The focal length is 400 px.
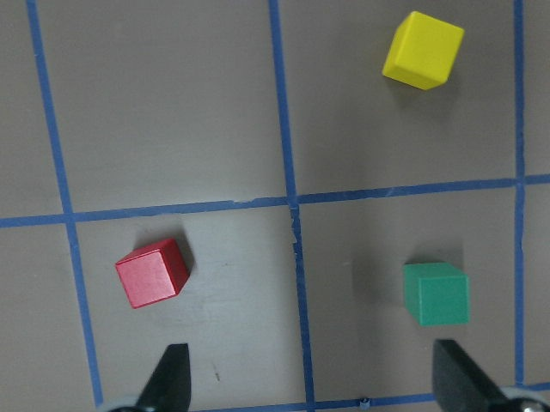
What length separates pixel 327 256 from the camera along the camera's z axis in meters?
0.43

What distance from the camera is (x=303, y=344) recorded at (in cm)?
44.9

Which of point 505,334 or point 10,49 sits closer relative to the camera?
point 10,49

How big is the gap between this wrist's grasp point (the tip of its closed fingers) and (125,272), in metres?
0.28

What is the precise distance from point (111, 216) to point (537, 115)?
1.515 feet

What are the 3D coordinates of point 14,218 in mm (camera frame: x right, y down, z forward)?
(-283, 12, 428)

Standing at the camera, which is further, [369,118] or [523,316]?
[523,316]

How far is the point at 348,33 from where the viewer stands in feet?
1.32

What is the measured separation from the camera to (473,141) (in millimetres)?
417

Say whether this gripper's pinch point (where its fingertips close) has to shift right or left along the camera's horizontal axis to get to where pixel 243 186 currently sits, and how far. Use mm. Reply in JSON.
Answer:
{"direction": "left", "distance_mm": 48}

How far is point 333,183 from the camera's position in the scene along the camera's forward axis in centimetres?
42.3

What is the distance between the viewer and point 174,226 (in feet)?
1.41

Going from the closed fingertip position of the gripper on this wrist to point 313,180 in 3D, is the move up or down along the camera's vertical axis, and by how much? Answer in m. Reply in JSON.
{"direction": "up", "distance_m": 0.086}

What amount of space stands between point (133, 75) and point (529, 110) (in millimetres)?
410

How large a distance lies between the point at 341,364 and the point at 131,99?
14.52 inches

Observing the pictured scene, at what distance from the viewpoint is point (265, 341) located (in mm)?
449

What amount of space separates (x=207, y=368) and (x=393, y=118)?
344 millimetres

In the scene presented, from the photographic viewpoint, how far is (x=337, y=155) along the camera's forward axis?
0.42 meters

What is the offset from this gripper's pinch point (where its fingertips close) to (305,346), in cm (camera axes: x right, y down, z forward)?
(1.9, 9.9, 28.9)

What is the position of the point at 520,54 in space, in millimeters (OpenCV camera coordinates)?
(248, -156, 404)

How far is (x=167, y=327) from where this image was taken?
1.467 feet

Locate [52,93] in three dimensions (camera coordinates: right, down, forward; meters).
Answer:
(-0.231, -0.118, 0.410)

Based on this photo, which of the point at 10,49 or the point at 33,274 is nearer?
the point at 10,49

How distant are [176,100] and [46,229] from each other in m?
0.20

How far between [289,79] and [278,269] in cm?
20.2
